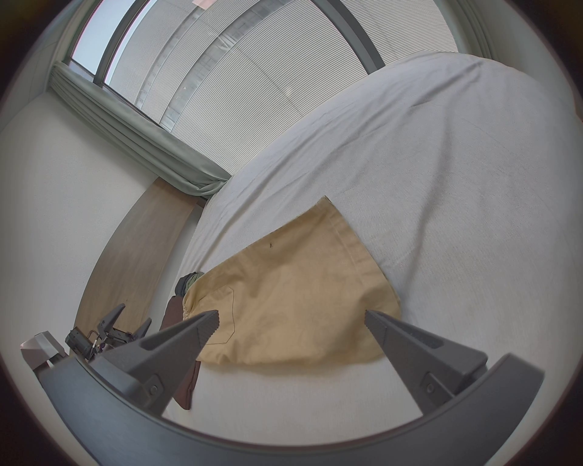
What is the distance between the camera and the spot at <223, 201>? 86.7 cm
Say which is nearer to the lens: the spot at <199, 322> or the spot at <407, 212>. the spot at <199, 322>
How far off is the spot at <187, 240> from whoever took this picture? 107.3 cm
